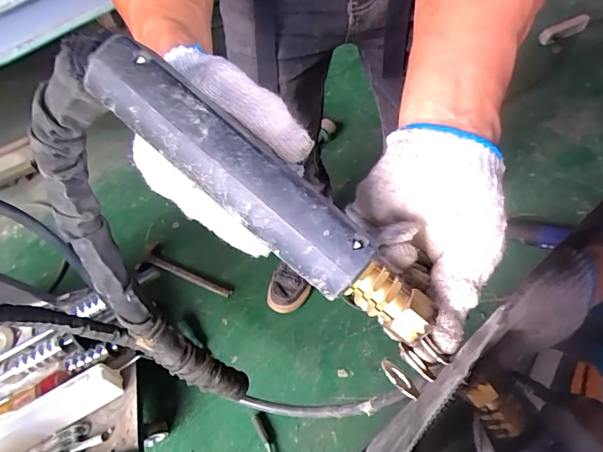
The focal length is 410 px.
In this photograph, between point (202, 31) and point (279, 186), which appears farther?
point (202, 31)

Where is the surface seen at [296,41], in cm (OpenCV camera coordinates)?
(-0.7, -25.4, 56.5)

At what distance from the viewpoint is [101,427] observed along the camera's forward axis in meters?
0.86

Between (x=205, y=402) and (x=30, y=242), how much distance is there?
817mm

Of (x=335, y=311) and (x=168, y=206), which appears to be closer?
(x=335, y=311)

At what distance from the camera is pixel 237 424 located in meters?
0.93

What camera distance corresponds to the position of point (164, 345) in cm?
42.5

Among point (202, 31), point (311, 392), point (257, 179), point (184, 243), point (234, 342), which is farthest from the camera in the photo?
point (184, 243)

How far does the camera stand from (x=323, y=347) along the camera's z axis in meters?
1.00

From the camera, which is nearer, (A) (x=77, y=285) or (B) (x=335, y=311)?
(B) (x=335, y=311)

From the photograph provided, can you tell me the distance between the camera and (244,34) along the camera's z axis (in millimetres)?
580

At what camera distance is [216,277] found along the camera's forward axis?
45.10 inches

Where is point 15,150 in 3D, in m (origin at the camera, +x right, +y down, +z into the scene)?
(-1.068, -0.281, 1.531)

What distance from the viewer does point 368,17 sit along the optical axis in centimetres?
53.1

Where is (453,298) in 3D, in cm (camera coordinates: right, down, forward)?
(7.9, 3.7, 21.3)

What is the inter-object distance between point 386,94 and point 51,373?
0.93m

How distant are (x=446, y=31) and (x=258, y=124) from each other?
146 mm

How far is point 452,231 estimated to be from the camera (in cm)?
22.2

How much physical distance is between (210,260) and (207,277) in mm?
52

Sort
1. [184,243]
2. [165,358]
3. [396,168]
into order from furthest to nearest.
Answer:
[184,243] → [165,358] → [396,168]

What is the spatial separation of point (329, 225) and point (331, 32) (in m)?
0.45

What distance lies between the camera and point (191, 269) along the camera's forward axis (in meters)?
1.17

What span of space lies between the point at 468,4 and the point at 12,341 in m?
1.19
